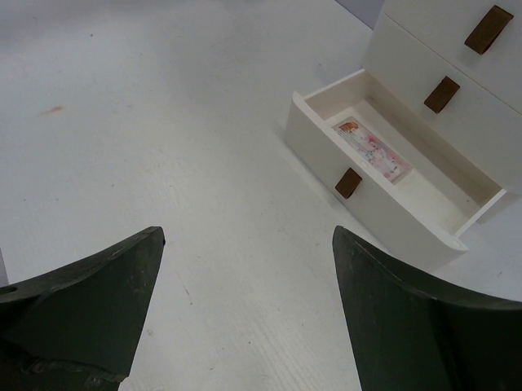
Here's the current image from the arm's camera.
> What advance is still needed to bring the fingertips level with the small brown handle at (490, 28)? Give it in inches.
9.0 in ahead.
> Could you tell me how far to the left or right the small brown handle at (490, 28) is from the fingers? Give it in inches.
Close to 8.5 in to the right.
